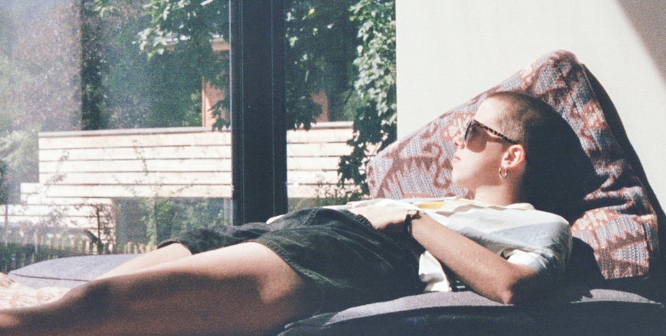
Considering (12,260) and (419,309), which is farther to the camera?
(12,260)

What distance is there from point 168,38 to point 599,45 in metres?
1.47

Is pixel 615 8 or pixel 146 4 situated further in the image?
pixel 146 4

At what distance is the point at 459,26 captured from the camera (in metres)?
2.74

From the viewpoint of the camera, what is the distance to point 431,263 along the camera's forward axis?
1609mm

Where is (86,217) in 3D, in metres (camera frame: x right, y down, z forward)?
(-0.80, 0.16, 2.89)

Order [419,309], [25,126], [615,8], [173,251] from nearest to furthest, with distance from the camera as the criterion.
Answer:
[419,309]
[173,251]
[615,8]
[25,126]

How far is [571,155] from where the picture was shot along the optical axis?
1857mm

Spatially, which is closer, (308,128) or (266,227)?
(266,227)

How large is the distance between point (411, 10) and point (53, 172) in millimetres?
1320

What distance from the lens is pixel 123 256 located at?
2.17m

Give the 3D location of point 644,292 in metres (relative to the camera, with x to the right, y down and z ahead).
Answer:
(0.59, 0.24, 1.65)

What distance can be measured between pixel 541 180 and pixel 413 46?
122 cm

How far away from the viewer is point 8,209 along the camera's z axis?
9.04ft

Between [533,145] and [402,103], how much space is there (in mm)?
1194

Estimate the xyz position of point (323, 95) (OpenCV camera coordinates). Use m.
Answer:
(-0.03, -0.26, 3.09)

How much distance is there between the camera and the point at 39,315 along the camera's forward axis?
4.03 feet

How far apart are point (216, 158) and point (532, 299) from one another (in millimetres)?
1688

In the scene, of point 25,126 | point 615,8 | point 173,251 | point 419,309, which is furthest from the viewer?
point 25,126

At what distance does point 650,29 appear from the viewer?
1992 mm

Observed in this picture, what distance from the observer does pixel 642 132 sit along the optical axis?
200 cm

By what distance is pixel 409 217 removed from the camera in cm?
157

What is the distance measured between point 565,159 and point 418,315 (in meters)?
0.64
